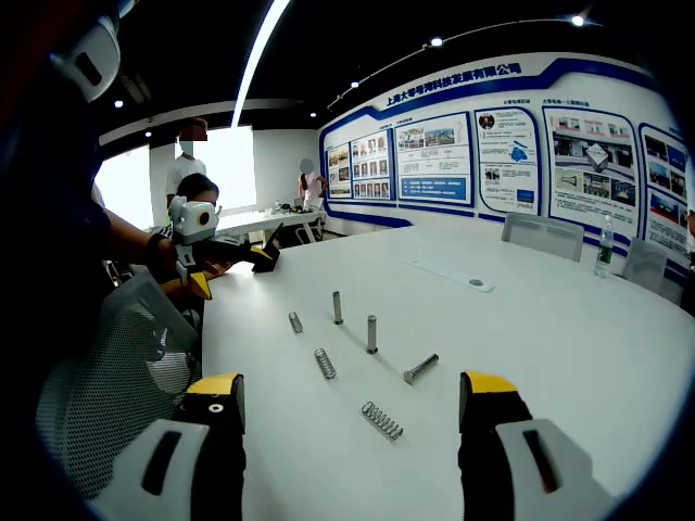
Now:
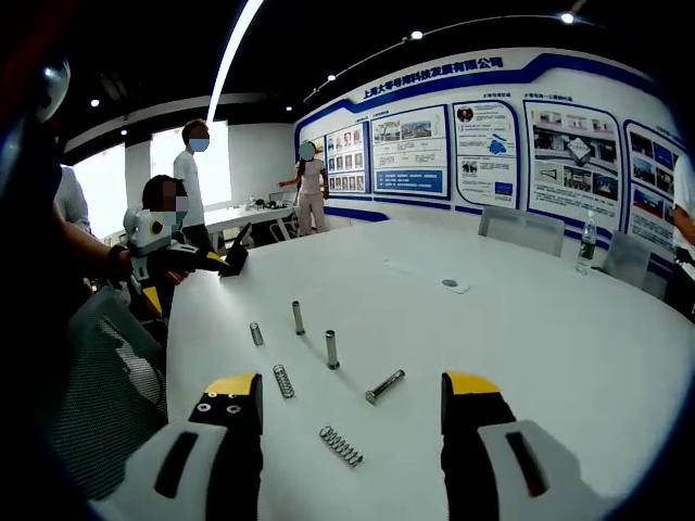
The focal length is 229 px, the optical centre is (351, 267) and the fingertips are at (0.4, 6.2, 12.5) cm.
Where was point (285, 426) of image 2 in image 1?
[325, 404]
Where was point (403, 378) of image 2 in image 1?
[437, 362]
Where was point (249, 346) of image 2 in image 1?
[288, 334]
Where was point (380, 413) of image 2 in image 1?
[417, 392]
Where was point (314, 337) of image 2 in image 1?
[351, 326]
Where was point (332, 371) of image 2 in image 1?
[371, 355]
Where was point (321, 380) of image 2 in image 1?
[361, 363]
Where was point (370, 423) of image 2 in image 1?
[408, 401]
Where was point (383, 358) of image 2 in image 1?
[417, 346]
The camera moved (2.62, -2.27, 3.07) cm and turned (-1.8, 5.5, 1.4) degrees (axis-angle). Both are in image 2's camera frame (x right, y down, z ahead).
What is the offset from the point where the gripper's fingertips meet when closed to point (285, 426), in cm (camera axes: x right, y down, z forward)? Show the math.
In image 1: (325, 404)
Lens distortion: too large to triangulate
Depth by eye ≈ 19.7 cm
Right of the camera ≈ -7.2 cm
Down from the camera ≈ 17.1 cm
From the fingertips = (right, down, depth) - fingertips = (-7.2, 17.1, 19.7) - (0.4, 6.2, 12.5) = (-7.6, 10.9, 7.2) cm
Would the fingertips close on that exact spot? no
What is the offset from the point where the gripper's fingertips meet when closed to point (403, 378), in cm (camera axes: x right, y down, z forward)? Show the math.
In image 1: (437, 362)
Lens distortion: noticeable, but triangulation still works here
With the camera's turn undone = (437, 362) rotated by (1.8, -5.5, -1.4) degrees = (414, 349)
Parallax in y = 349 - 378 = -29 px
Pixels from centre = 349 - 267 = 82 px
Depth = (focal length × move down - pixels from centre × move ahead) / parallax = (229 × (-2.27) - 82 × 3.07) / (-29) = (-519.83 - 251.74) / (-29) = -771.57 / (-29) = 26.6 cm
Right of the camera ≈ 6.8 cm
Down from the camera ≈ 14.3 cm
From the fingertips = (right, down, depth) - fingertips = (6.8, 14.3, 26.6) - (0.4, 6.2, 12.5) = (6.4, 8.1, 14.1) cm
Would the fingertips close on that exact spot? no
